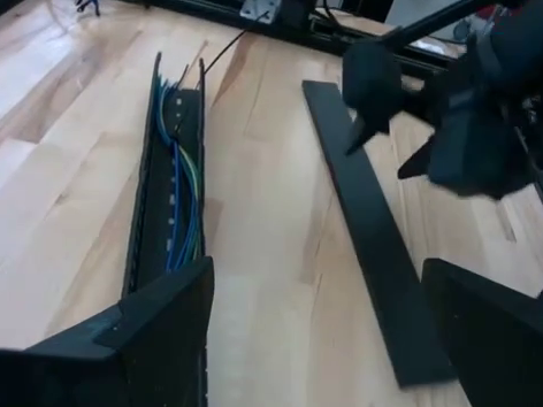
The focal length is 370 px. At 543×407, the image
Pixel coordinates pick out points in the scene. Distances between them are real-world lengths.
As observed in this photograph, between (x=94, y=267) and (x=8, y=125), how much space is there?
0.189 metres

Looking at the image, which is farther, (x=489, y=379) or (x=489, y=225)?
(x=489, y=225)

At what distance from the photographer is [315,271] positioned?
0.333 meters

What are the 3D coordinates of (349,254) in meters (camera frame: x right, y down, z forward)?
(0.074, 0.049, 0.352)

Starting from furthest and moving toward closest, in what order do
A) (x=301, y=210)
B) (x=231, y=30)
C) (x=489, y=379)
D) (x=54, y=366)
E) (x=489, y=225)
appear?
1. (x=231, y=30)
2. (x=489, y=225)
3. (x=301, y=210)
4. (x=489, y=379)
5. (x=54, y=366)

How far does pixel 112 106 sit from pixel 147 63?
0.324 feet

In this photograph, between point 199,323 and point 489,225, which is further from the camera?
point 489,225

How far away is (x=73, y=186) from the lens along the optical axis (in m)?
0.341

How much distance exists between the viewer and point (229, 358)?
0.270m

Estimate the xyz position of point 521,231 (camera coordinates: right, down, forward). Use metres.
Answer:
(0.291, 0.033, 0.418)

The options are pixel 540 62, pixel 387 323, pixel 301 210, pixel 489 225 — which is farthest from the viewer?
pixel 489 225

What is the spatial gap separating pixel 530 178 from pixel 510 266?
17.6 centimetres

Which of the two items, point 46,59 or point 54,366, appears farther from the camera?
point 46,59

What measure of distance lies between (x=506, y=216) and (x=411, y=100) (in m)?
0.240

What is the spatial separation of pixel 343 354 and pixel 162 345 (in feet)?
0.806

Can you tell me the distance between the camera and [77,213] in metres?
0.324

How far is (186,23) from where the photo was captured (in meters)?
0.574

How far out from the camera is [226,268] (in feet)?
1.041

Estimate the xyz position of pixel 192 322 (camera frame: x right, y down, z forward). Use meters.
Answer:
(-0.019, 0.028, 0.088)

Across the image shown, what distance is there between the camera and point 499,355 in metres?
0.072

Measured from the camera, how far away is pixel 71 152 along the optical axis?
1.202 ft

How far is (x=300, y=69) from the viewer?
0.551 metres

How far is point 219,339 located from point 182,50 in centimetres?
40.7
